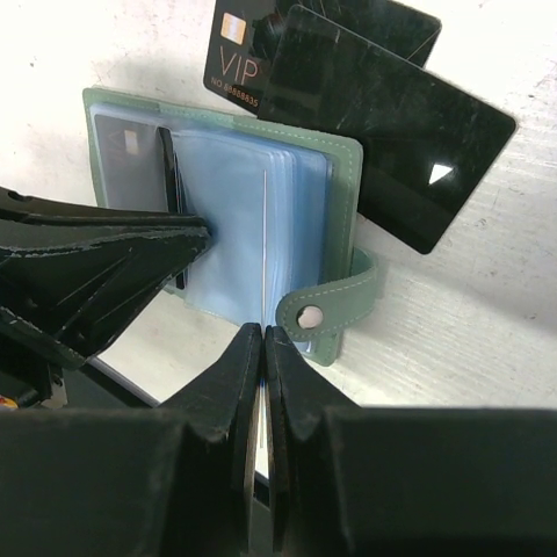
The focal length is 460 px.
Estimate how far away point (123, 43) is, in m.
0.21
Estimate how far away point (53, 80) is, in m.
0.25
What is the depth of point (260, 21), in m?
0.17
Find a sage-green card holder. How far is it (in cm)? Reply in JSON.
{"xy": [313, 313], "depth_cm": 15.2}
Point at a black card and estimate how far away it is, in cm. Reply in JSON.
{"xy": [432, 138], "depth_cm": 14.7}
